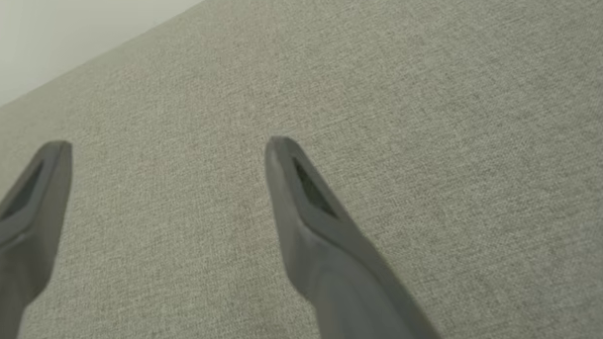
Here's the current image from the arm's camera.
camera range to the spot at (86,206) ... 265 mm
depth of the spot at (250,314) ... 196 mm
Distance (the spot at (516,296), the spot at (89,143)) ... 257 mm
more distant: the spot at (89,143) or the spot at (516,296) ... the spot at (89,143)
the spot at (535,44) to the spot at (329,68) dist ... 93 mm
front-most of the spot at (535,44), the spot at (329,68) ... the spot at (535,44)
